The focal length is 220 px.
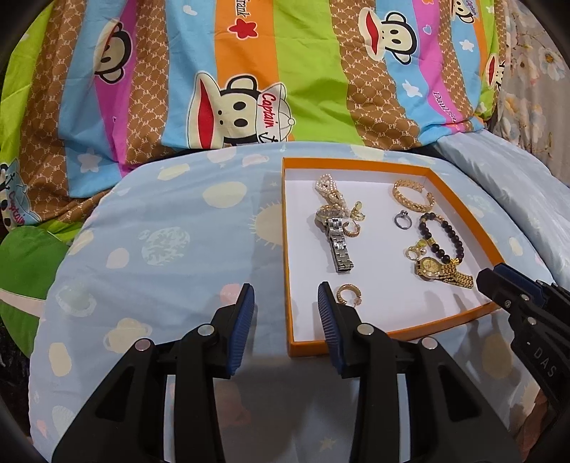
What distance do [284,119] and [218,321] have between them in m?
0.42

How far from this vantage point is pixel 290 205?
225mm

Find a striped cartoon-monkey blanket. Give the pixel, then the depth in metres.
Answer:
(249, 71), 0.354 metres

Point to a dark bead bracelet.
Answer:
(442, 233)

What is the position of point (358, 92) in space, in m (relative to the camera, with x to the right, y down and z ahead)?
(0.163, -0.306, 0.392)

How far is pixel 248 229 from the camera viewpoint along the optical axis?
0.657ft

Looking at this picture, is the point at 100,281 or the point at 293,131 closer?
the point at 100,281

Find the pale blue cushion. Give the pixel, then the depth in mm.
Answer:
(171, 249), 181 mm

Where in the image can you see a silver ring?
(403, 220)

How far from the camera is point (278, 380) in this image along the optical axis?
0.353 ft

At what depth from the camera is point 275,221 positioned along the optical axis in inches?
8.23

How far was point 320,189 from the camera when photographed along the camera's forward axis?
243 millimetres

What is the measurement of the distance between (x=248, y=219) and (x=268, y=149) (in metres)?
0.16

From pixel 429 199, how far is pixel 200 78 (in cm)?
43.6

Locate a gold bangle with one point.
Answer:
[413, 195]

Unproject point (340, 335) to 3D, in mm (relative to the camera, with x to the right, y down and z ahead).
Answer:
(21, 39, 75)

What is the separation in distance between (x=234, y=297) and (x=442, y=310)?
6.44 inches

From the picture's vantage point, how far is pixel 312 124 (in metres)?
0.42

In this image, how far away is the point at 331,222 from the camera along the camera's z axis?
19.7cm

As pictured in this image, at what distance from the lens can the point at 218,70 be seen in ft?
1.08

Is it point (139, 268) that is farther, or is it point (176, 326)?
point (139, 268)

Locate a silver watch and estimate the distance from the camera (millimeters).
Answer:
[338,246], 178 millimeters

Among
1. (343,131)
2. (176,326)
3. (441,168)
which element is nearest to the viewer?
(176,326)
